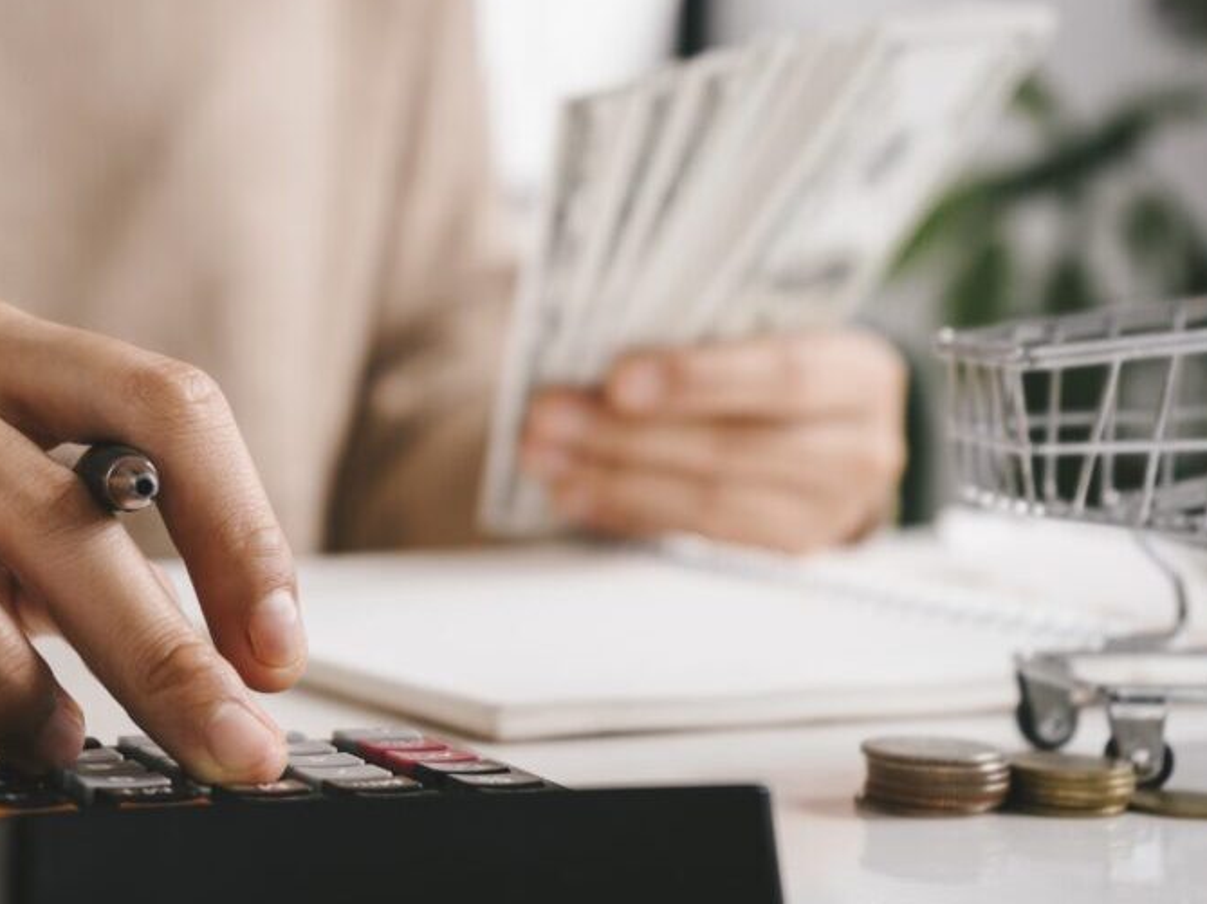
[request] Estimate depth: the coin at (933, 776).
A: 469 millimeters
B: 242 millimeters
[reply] A
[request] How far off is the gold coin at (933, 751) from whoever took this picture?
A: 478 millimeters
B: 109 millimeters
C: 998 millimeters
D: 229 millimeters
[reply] A
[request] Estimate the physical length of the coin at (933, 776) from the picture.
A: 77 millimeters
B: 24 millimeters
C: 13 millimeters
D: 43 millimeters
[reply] B
